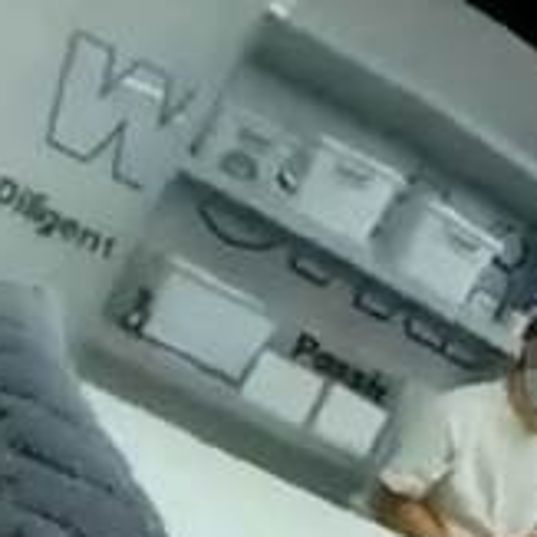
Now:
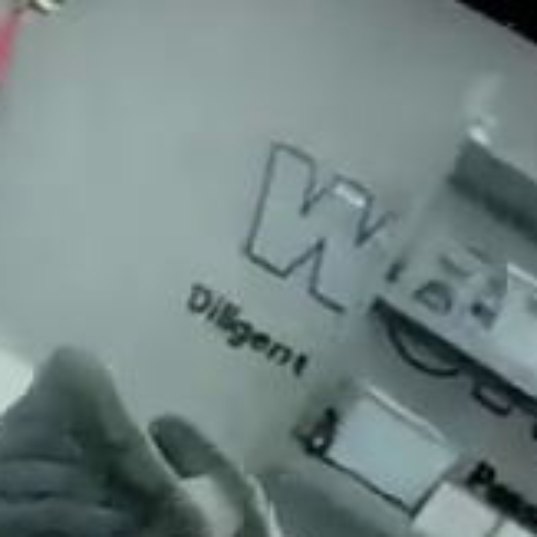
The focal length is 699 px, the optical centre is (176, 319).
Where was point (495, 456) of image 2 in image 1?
[318, 326]
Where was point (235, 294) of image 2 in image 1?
[41, 184]
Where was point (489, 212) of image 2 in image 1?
[291, 86]
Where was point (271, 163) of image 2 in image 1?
[70, 51]
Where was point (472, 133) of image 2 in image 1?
[272, 8]
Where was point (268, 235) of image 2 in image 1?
[68, 121]
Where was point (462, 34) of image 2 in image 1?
out of view
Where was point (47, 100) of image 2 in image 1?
out of view
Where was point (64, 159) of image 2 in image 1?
out of view
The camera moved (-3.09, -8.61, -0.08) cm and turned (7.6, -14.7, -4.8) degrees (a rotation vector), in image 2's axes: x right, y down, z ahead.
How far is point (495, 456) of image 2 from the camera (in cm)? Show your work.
Match in image 1: (318, 326)
Lens distortion: too large to triangulate
Depth by eye: about 243.6 cm
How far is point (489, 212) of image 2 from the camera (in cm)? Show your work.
Match in image 1: (291, 86)
Lens distortion: too large to triangulate
Depth by eye: about 245.2 cm
